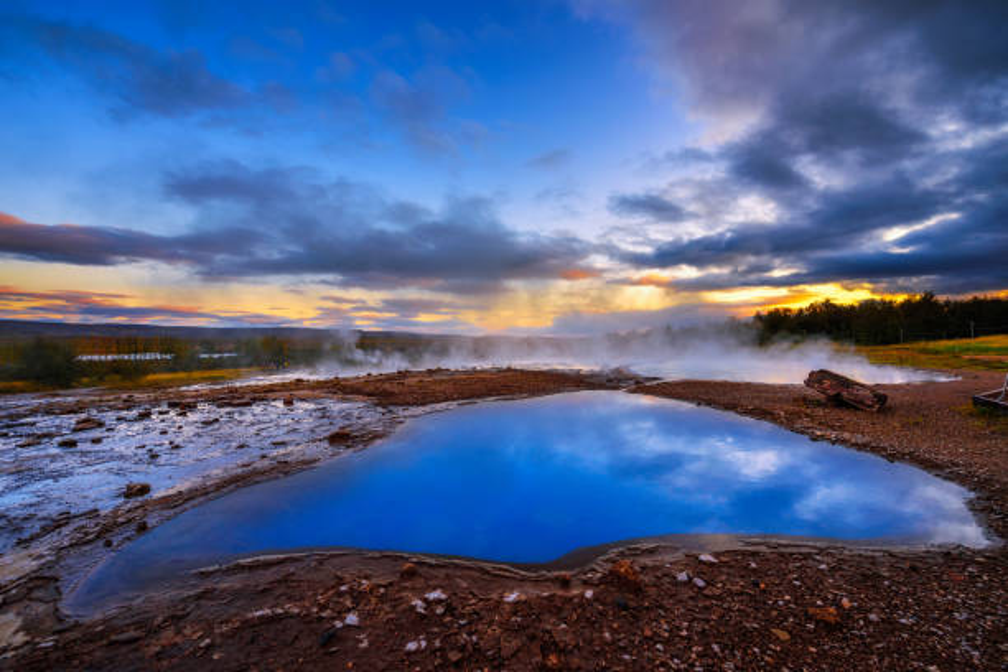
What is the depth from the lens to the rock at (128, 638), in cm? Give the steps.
Opposite edges: (108, 641), (143, 635)
Physical span parallel to the image plane ≈ 39.8 cm
Apparent span = √((143 - 108)² + (641 - 635)²) = 36 px
Focal length ≈ 360 px
Depth = focal length × physical span / apparent span = 360 × 39.8 / 36 = 398.0 cm
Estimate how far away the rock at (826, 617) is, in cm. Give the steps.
Opposite edges: (809, 615), (839, 614)
Physical span parallel to the image plane ≈ 33.5 cm
Apparent span = √((839 - 809)² + (615 - 614)²) = 30 px
Depth = focal length × physical span / apparent span = 360 × 33.5 / 30 = 402.0 cm
